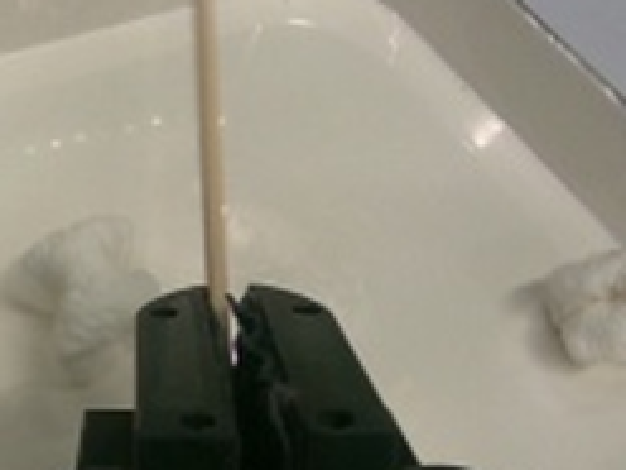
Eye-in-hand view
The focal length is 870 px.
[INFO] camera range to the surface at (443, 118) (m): 0.194
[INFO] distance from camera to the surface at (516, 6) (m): 0.195
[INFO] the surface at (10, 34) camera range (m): 0.169
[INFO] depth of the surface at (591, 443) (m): 0.154
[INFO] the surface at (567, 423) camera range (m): 0.155
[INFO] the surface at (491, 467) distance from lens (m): 0.145
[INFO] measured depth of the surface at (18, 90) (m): 0.166
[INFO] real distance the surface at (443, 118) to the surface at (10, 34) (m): 0.091
